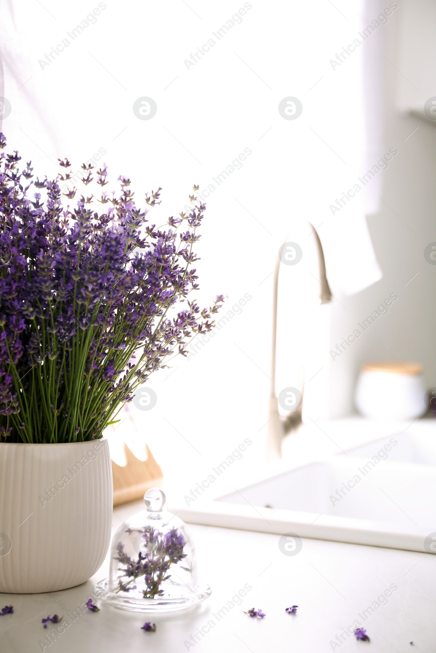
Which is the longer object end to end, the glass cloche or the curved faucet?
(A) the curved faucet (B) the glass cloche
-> A
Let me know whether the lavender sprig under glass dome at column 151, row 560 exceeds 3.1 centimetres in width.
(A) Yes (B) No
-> A
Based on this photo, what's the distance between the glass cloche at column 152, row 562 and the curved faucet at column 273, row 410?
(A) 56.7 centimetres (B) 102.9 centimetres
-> A
